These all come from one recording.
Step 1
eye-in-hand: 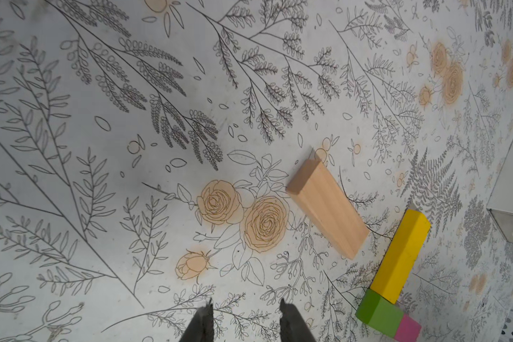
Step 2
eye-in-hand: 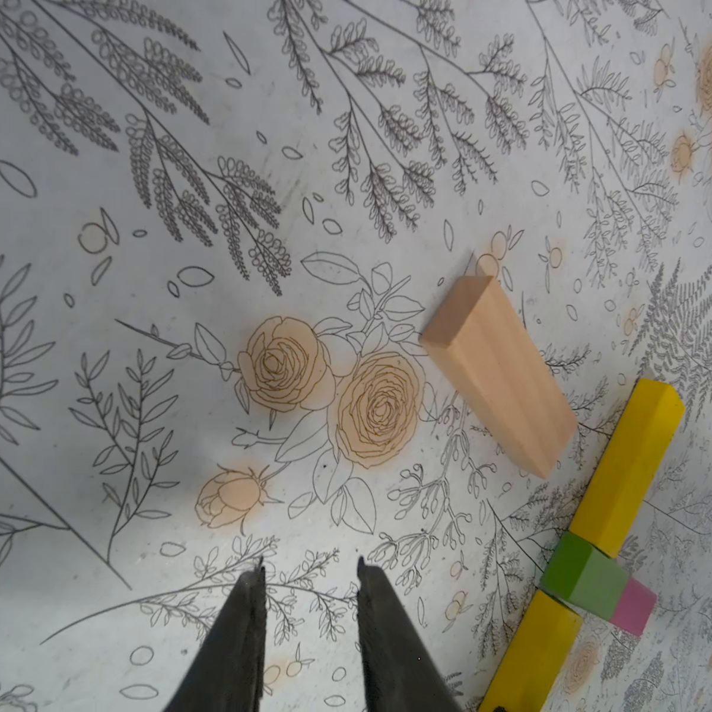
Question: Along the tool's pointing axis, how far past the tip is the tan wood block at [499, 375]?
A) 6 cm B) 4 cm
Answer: A)

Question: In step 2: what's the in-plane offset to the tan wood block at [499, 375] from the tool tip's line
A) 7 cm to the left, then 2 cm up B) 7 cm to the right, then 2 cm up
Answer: B)

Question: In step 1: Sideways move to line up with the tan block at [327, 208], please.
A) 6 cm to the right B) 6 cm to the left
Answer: A)

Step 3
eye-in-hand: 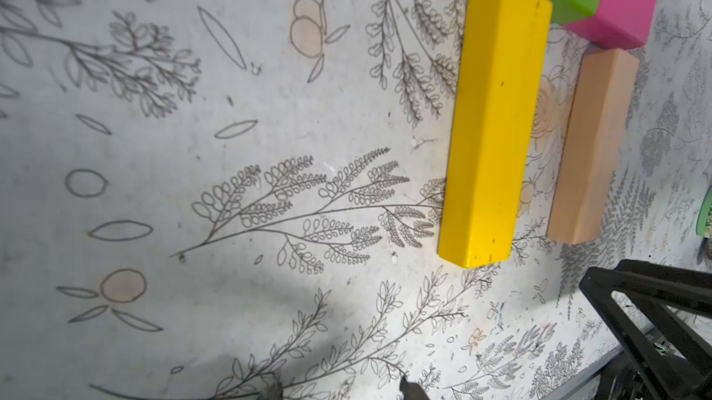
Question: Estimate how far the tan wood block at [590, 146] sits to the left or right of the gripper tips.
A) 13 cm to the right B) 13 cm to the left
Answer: A)

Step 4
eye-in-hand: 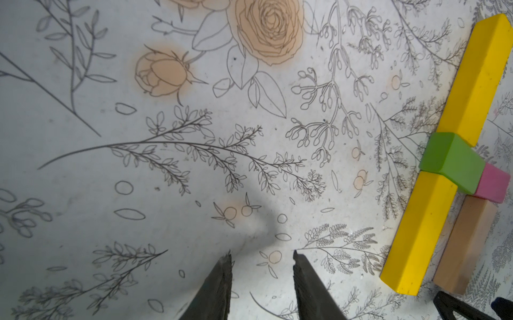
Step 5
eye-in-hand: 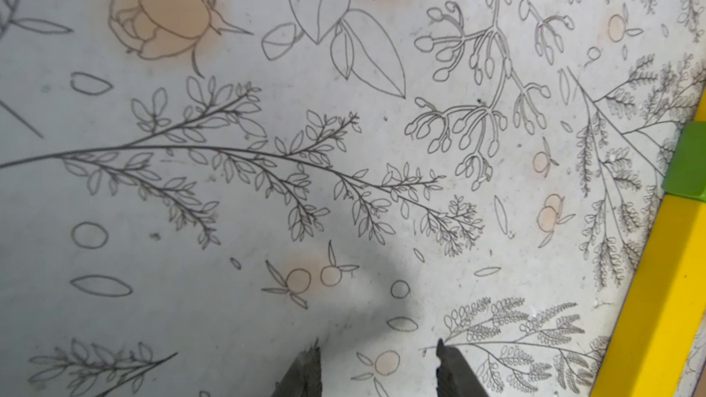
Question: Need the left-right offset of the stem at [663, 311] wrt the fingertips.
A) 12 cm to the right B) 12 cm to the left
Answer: A)

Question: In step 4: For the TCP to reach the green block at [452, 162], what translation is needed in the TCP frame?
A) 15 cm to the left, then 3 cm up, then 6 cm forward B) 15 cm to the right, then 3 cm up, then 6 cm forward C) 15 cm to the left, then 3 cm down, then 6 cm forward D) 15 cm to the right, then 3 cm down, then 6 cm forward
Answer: B)

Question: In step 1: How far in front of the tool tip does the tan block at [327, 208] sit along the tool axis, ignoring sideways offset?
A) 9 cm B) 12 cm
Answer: A)

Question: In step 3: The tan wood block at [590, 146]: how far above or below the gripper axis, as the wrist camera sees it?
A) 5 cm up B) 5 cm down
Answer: A)

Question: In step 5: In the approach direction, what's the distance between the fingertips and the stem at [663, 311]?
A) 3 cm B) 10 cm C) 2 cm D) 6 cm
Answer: A)

